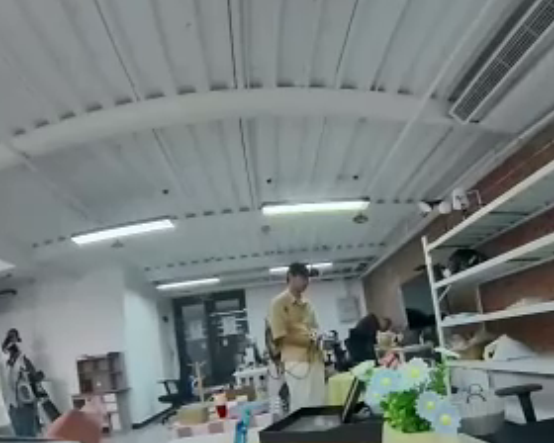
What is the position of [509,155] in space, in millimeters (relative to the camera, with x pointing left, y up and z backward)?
(-2124, 789, -2409)

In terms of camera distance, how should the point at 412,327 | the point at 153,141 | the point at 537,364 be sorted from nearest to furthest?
the point at 537,364
the point at 153,141
the point at 412,327

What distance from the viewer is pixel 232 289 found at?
18.324 ft

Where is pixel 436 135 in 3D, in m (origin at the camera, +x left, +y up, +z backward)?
(-1.528, 0.950, -2.829)

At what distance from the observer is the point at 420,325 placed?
3.490 metres

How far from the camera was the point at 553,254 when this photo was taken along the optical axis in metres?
1.726

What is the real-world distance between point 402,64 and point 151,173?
2.474 meters

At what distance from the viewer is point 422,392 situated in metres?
0.285

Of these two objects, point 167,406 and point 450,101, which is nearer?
point 450,101

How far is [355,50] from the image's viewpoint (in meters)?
2.036

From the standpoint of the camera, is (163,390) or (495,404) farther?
(163,390)

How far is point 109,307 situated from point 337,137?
4414 millimetres

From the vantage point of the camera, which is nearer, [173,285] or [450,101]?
[450,101]

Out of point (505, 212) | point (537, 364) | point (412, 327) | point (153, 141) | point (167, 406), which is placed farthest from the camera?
point (167, 406)

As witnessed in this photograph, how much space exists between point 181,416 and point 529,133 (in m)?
3.321

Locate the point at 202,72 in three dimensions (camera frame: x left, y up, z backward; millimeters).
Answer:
(536, 1051, -2184)

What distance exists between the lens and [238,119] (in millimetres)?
2664

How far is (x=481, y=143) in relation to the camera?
9.120ft

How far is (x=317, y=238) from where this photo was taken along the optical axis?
17.359 feet

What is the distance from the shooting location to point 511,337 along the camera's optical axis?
200.6cm

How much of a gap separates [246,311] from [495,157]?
460.4 cm

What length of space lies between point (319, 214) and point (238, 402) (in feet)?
10.495

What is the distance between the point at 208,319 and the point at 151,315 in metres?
1.199
